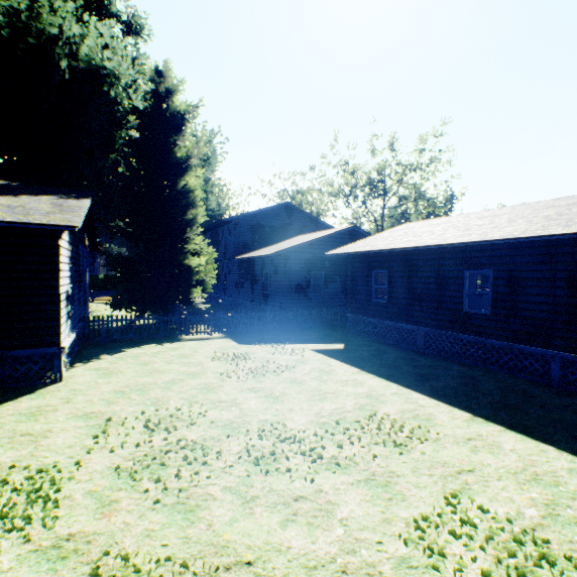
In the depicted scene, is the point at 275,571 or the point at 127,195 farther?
the point at 127,195

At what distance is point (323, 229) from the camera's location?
33612 millimetres

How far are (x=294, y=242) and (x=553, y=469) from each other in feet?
61.1

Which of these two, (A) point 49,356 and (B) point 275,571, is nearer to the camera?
(B) point 275,571

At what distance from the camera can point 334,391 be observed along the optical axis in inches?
358

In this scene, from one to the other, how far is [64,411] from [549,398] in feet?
41.0

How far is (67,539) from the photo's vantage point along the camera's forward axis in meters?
3.89

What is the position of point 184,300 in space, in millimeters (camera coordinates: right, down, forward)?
(-6450, 729, 19834)

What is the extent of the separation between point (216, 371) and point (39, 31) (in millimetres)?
20161

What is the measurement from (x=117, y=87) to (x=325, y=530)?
2511 centimetres

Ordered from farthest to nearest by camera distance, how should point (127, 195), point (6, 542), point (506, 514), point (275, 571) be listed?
point (127, 195)
point (506, 514)
point (6, 542)
point (275, 571)

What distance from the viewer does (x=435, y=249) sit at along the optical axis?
13.6m

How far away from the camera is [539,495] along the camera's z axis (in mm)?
4901

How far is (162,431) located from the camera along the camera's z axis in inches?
261

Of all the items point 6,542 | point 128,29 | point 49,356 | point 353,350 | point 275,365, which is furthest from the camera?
point 128,29

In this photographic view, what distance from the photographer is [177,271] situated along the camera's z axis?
17.3 m

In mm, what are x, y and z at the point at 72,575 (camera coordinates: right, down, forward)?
(-2338, 3102, 3426)

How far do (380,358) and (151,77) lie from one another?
66.2 feet

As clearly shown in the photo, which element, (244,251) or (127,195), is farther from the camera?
(244,251)

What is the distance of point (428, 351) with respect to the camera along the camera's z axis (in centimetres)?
1397

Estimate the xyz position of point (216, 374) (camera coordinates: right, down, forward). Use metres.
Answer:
(-2.35, 2.81, 10.45)

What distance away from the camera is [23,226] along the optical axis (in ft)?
25.9

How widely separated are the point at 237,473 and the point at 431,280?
11427 millimetres
